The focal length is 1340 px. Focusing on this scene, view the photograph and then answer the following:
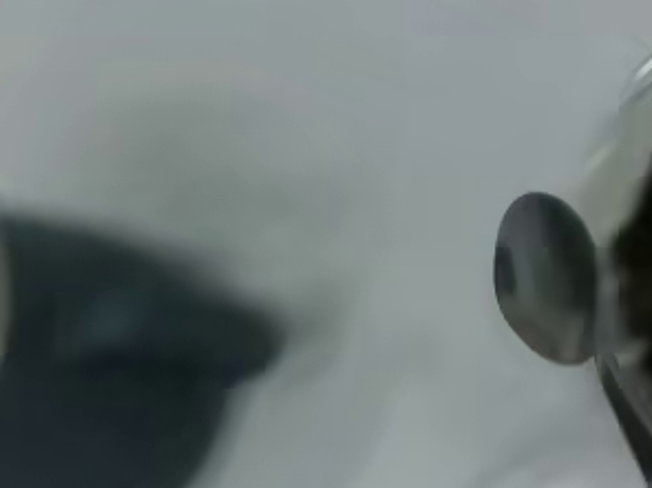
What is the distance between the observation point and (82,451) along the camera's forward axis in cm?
34.8

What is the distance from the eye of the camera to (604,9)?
1.126ft

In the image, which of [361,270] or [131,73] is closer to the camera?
[361,270]

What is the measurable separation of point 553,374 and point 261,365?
0.302 ft

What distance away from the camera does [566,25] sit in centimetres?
34.9

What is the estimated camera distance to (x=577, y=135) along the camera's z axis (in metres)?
0.339

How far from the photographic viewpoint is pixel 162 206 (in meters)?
0.425

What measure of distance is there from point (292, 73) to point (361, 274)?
7.1cm

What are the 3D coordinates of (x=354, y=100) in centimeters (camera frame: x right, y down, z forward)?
(0.8, -4.1, 38.7)

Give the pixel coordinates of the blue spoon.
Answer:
[619, 394]

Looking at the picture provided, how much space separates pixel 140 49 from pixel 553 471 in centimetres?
20.9

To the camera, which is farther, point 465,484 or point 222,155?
point 222,155

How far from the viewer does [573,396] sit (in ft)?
1.064

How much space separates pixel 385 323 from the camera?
1.189 feet

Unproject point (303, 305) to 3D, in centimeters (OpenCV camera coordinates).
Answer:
(-0.6, 1.8, 38.1)

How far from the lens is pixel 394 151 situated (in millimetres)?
374

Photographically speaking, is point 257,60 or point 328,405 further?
point 257,60

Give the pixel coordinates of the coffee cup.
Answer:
[67, 383]

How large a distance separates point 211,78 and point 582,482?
0.180 m
